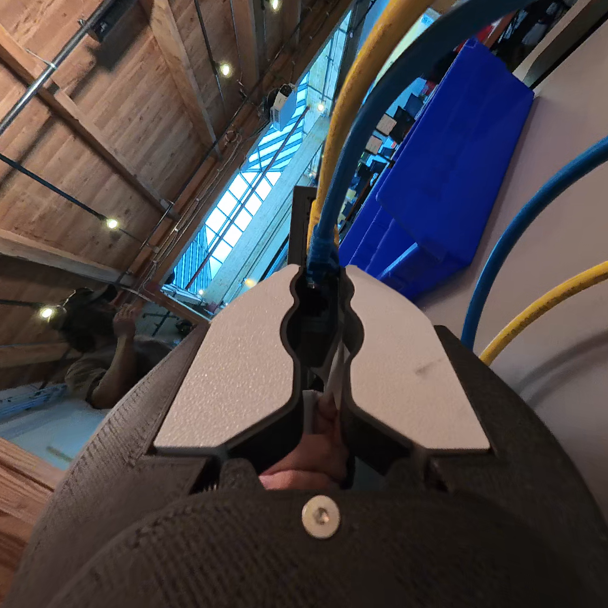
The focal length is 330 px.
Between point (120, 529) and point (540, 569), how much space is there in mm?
62

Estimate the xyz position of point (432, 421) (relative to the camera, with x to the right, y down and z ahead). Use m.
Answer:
(0.027, 0.024, 0.068)

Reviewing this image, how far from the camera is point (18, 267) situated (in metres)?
3.522

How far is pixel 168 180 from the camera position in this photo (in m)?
5.005

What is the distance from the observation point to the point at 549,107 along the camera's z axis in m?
0.300

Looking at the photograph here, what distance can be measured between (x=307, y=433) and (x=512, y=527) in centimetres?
16.7

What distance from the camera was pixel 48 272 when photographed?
393.1 centimetres

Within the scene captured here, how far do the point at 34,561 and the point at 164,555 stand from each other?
21 mm

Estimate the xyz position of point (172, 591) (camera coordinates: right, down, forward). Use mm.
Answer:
(-17, 37, 46)

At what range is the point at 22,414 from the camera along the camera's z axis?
413.9cm

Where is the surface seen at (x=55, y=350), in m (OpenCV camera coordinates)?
(-3.254, 0.577, 4.560)

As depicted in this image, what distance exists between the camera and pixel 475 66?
1.083 feet

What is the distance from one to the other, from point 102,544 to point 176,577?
0.015m

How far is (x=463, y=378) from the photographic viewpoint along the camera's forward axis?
77 millimetres

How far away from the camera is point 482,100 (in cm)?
32.3

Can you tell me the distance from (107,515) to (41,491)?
0.829 m

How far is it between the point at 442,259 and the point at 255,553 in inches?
10.25

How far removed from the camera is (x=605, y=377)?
11.6 centimetres
